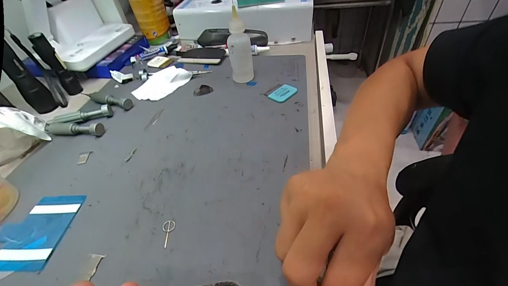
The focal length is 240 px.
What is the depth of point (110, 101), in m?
0.368
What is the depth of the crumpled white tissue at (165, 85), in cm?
39.6
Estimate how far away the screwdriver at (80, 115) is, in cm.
34.2
